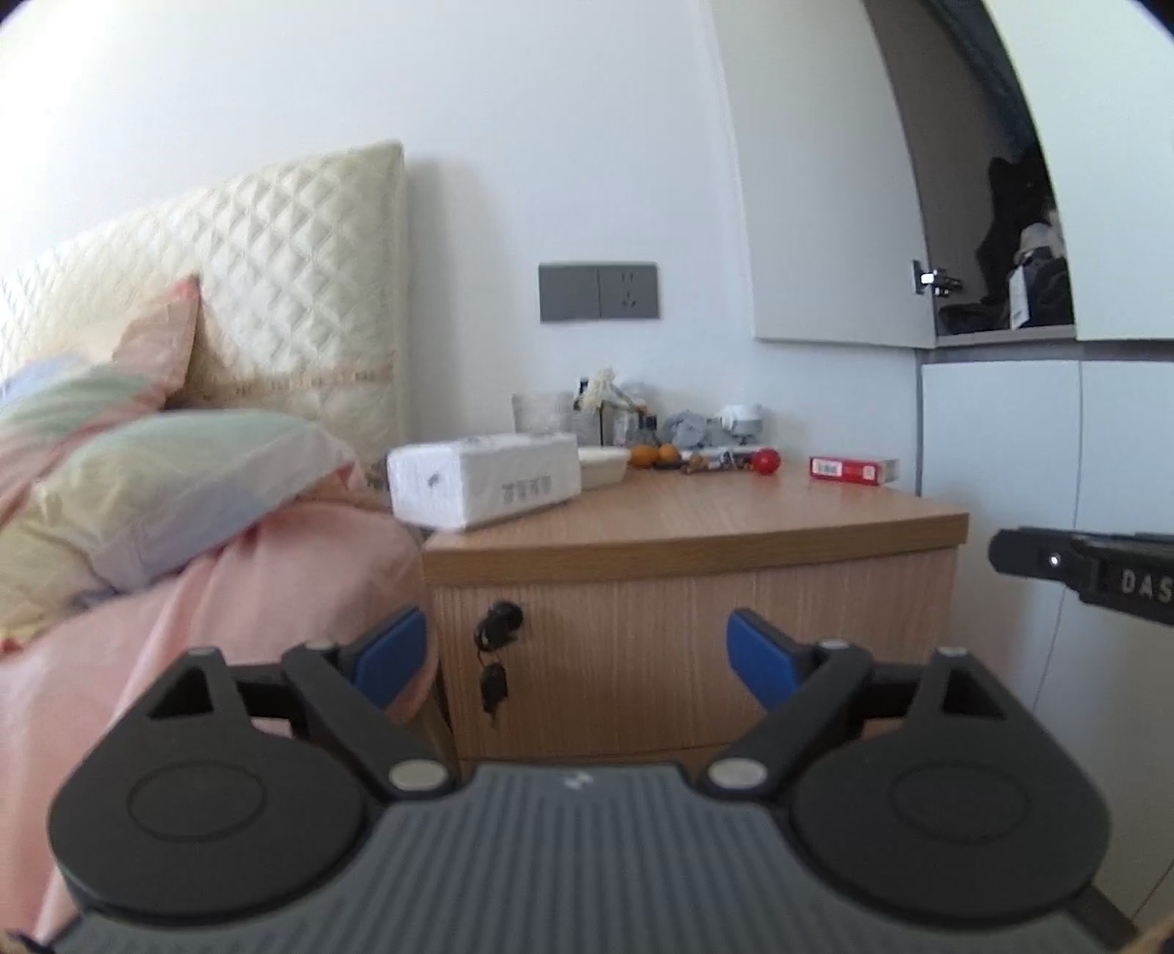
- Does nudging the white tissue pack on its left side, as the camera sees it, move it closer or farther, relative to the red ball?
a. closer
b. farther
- a.
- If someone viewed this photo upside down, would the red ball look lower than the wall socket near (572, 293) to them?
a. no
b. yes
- a.
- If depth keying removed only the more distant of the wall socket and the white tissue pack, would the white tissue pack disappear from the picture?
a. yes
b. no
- b.
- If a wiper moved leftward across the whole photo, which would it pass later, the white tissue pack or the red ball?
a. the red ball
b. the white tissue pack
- b.
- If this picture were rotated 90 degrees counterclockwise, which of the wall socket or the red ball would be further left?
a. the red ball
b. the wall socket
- b.
